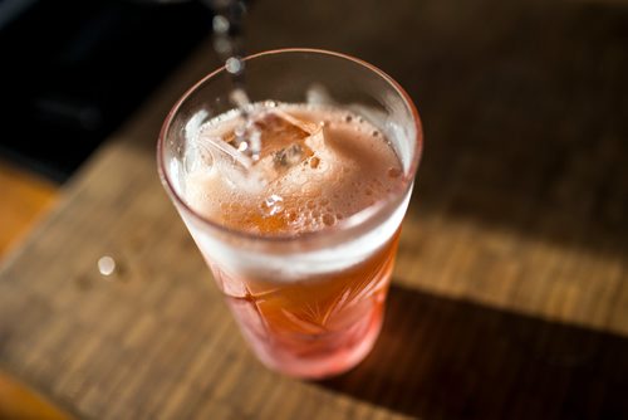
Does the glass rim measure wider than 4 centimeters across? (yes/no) Yes
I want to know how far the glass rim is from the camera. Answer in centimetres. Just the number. 29
